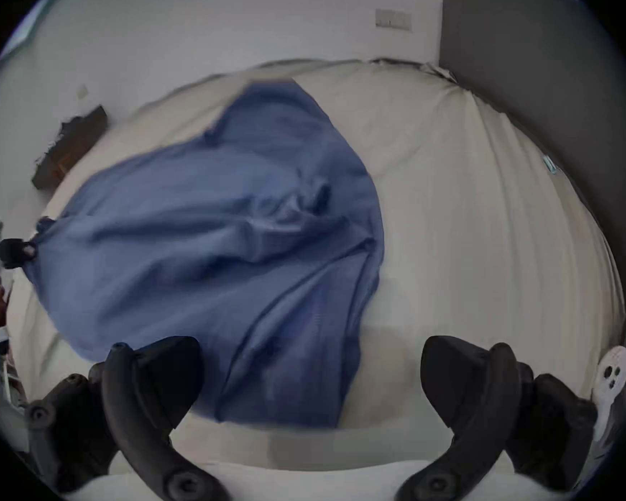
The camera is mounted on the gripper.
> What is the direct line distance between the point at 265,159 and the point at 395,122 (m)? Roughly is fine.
0.19 m
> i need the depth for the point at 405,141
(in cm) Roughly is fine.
20 cm
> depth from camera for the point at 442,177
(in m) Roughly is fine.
0.16 m
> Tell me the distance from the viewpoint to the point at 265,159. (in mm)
182 mm
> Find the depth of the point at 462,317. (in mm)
99 mm
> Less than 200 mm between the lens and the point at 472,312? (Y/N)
Y
